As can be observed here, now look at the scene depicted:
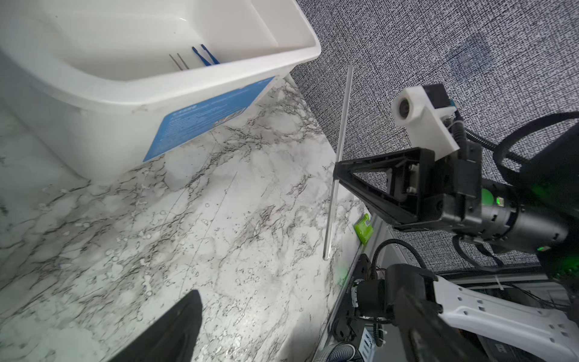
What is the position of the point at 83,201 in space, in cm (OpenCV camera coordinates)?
(-21.4, 1.5, 20.1)

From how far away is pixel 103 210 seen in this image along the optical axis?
0.209 metres

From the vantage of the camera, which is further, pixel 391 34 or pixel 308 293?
pixel 391 34

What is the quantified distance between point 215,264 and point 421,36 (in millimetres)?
593

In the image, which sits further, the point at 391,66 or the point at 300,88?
the point at 300,88

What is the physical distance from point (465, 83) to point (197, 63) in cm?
55.4

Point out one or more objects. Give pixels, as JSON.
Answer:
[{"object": "long thin white stick", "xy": [340, 141]}]

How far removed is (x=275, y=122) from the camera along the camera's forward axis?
1.473 feet

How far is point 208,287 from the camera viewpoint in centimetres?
25.0

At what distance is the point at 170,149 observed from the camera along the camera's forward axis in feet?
0.840

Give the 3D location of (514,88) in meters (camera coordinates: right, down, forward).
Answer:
(0.441, -0.187, 0.414)

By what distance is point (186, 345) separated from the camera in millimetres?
82

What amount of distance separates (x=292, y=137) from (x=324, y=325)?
0.358 m

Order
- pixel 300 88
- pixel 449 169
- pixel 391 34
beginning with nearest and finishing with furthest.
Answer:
pixel 449 169, pixel 391 34, pixel 300 88

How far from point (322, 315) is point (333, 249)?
0.124 meters

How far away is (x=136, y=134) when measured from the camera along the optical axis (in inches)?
6.27

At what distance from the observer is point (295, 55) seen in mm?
244

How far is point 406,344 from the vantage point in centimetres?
8.4
